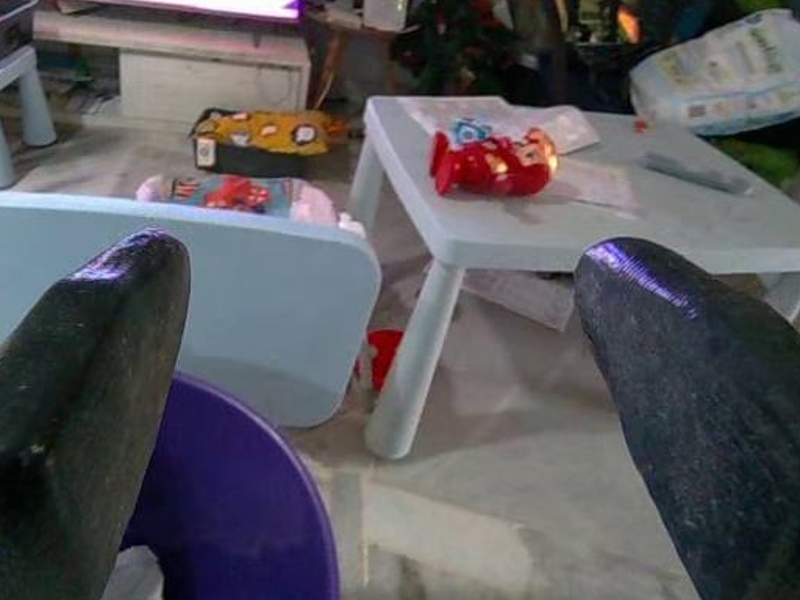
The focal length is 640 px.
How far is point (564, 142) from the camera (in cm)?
115.0
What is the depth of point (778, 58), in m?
1.458
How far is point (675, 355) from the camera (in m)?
0.076
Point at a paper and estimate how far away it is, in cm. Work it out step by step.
Position in the image: (572, 133)
Endpoints: (408, 110), (597, 134)
Size in the image = sqrt((597 - 408)^2 + (134 - 110)^2) = 191 px
True size ≈ 35.9 cm
Depth = focal length * true size / size in the image = 640 * 35.9 / 191 = 120.3 cm
